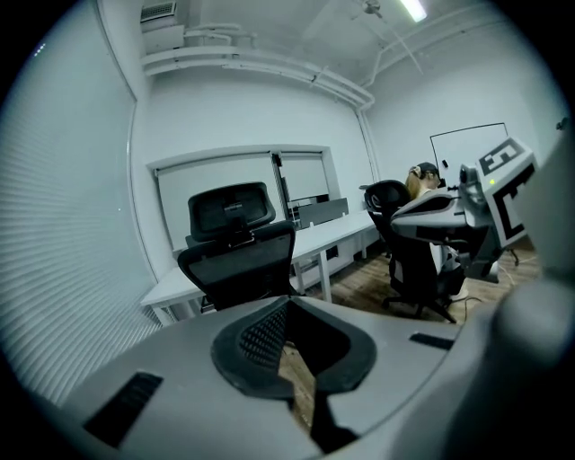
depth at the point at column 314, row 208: 1.6m
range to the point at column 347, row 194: 2.0m
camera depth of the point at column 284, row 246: 0.6m
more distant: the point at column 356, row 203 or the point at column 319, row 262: The point at column 356, row 203
